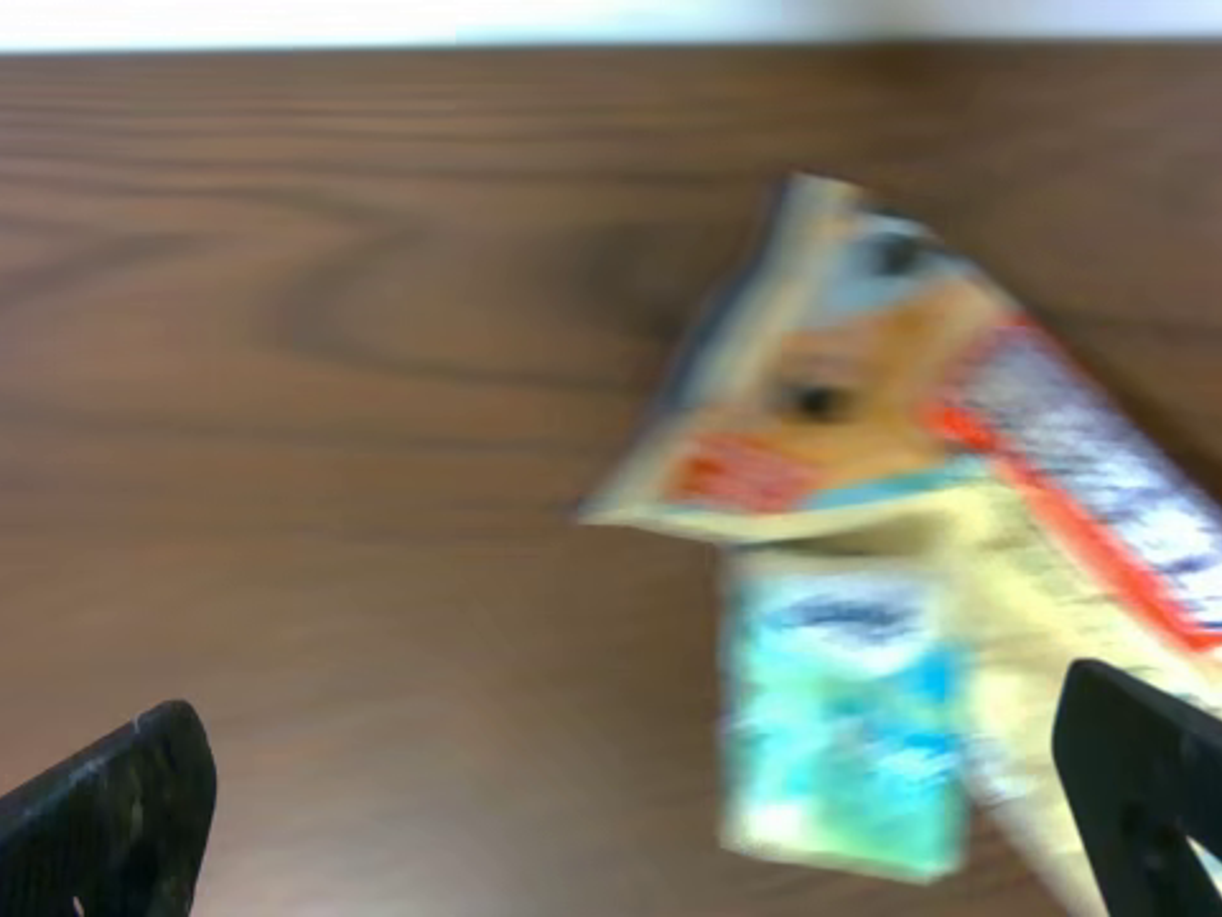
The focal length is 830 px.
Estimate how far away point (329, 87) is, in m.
0.274
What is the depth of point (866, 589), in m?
0.243
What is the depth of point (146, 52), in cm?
27.6
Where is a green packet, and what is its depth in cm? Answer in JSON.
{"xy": [841, 661], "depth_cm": 24.0}
